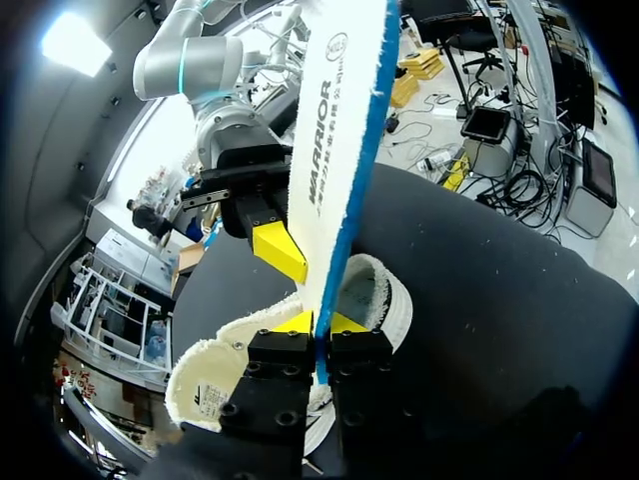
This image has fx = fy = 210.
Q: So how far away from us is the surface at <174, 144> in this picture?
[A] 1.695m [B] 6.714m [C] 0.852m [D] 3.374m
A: [D] 3.374m
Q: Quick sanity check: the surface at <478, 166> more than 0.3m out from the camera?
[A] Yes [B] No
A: [A] Yes
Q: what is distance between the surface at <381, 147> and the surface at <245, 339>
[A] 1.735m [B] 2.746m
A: [A] 1.735m
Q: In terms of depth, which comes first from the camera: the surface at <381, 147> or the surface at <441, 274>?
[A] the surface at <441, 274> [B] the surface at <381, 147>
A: [A] the surface at <441, 274>
